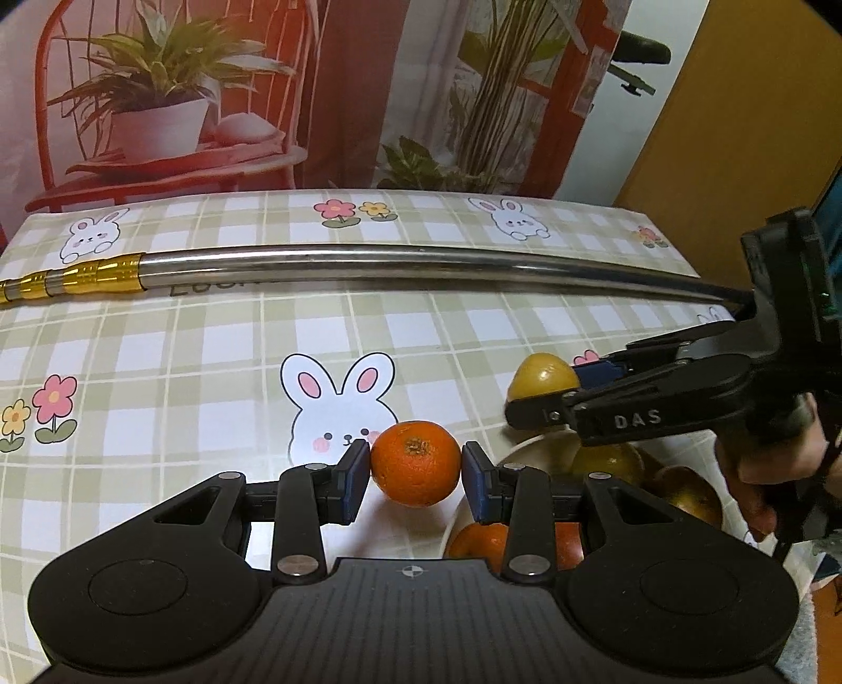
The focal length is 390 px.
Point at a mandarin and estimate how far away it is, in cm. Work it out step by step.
Position in the image: (416, 463)
Endpoints: (416, 421), (416, 508)
Size in the image = 508 - 421 = 87 px
True size: about 3.4 cm
Distance = focal length * true size / size in the image = 390 * 3.4 / 87 = 15.2 cm
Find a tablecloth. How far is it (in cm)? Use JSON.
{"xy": [211, 342], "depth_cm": 23.9}
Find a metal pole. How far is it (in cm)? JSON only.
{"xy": [369, 261], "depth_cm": 28.7}
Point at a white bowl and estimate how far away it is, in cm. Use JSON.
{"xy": [519, 448], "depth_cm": 20.8}
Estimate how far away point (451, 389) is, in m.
0.258
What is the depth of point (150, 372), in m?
0.214
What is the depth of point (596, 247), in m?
0.431
